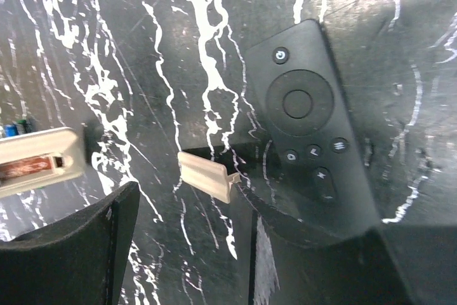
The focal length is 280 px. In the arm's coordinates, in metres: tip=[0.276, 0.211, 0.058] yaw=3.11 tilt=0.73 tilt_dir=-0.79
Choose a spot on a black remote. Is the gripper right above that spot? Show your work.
Black remote: pixel (291, 67)
Where the gripper would land: (205, 171)
Error right in the image ≈ 0.041 m
Error up in the image ≈ 0.062 m
Image right, in the arm's axes = (cos(yaw), sin(yaw)) = (cos(3.11), sin(3.11)) = (-1.000, 0.032)
Image up, in the arm's axes = (-sin(yaw), cos(yaw)) = (-0.032, -1.000)
Move = error right · image right + error up · image up = 0.041 · (-1.000, 0.032) + 0.062 · (-0.032, -1.000) = (-0.043, -0.061) m
Target = tip + move = (0.276, 0.211) + (-0.043, -0.061) = (0.233, 0.150) m
Length of the move = √((-0.043)² + (-0.061)²) = 0.075 m
Lined up (within 0.02 m)? 0.075 ≥ 0.02, so no
